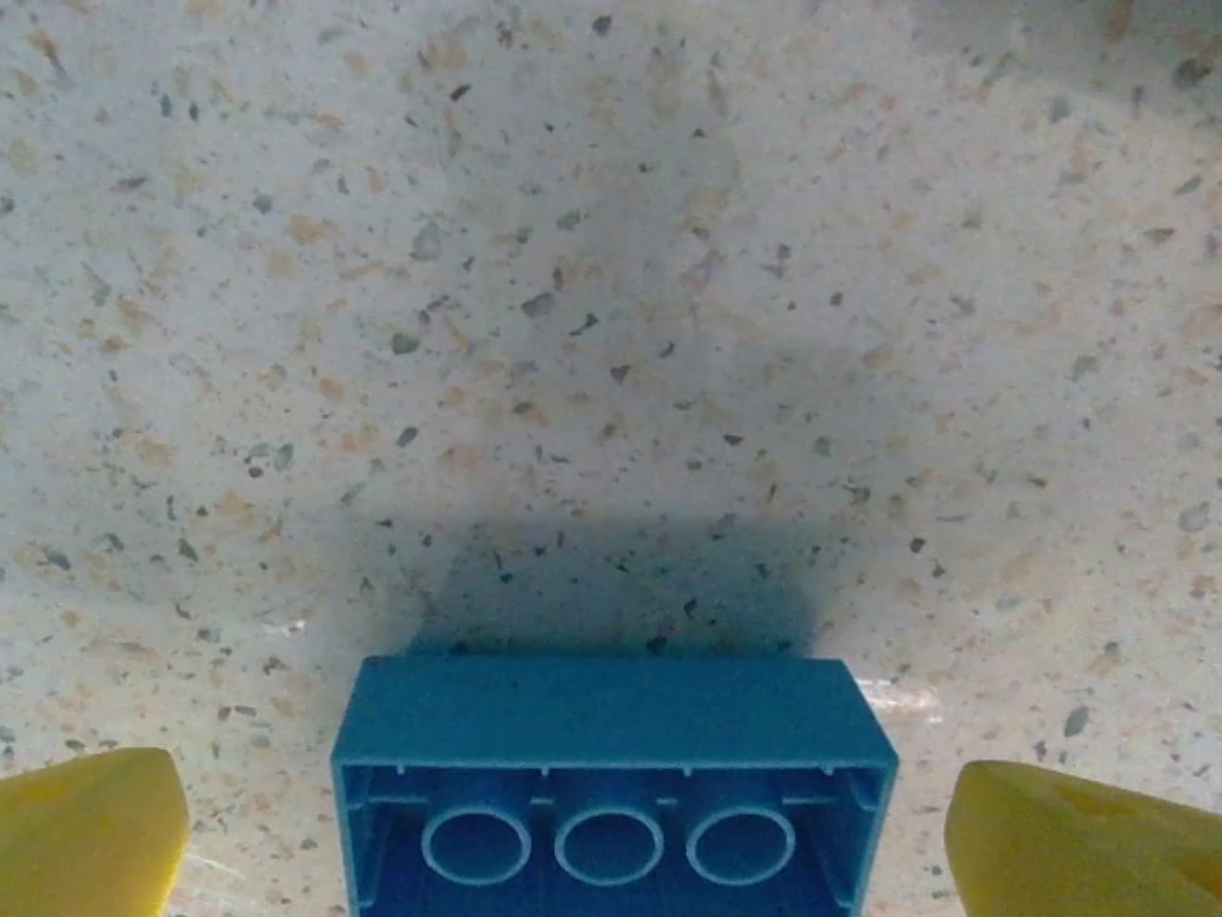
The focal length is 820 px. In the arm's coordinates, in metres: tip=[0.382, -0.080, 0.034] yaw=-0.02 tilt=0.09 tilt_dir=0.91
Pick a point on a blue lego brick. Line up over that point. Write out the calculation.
Blue lego brick: pixel (549, 800)
Where the gripper would land: (563, 797)
Error right in the image ≈ -0.002 m
Error up in the image ≈ -0.003 m
Image right, in the arm's axes = (cos(yaw), sin(yaw)) = (cos(-0.02), sin(-0.02)) = (1.000, -0.020)
Image up, in the arm's axes = (-sin(yaw), cos(yaw)) = (0.020, 1.000)
Move = error right · image right + error up · image up = -0.002 · (1.000, -0.020) + (-0.003) · (0.020, 1.000) = (-0.002, -0.003) m
Target = tip + move = (0.382, -0.080) + (-0.002, -0.003) = (0.380, -0.083) m
Length of the move = √((-0.002)² + (-0.003)²) = 0.004 m
Lined up already (within 0.02 m)? 0.004 < 0.02, so yes
